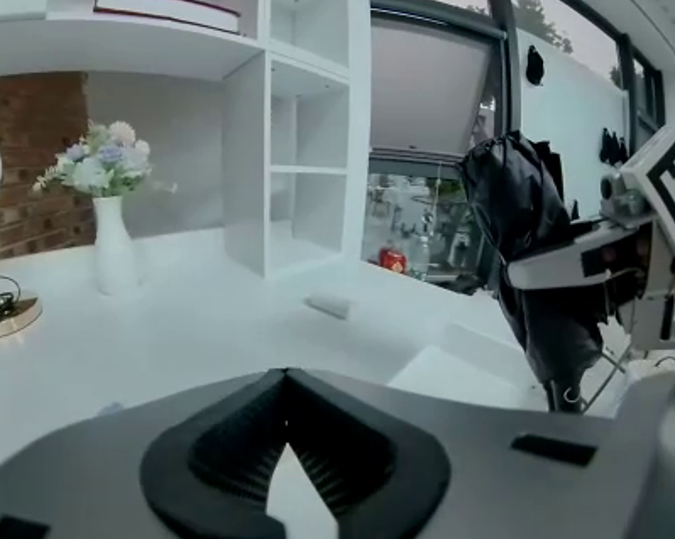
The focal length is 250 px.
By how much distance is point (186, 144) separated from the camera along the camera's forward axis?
752 millimetres

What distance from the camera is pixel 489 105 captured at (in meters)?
1.243

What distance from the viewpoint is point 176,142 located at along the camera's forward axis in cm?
74.0

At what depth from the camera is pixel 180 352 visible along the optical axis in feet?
1.007

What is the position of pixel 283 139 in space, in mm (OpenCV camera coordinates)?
(-162, -418, 738)

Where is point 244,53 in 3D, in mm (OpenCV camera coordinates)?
(-172, -448, 392)

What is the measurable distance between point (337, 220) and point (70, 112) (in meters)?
1.066

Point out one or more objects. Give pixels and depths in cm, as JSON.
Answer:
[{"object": "umbrella", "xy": [516, 208], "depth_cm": 17.9}]

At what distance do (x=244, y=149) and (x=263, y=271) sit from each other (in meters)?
0.290

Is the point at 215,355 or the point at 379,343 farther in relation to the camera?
the point at 379,343

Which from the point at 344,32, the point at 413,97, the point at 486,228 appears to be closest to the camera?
the point at 486,228

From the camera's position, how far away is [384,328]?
439 millimetres

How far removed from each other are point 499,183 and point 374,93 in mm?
1271

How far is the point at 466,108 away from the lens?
1.262 metres

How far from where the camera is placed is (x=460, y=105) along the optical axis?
49.19 inches

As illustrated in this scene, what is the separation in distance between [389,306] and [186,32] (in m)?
0.633

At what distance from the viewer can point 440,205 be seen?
144.2cm

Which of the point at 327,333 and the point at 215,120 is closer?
the point at 327,333
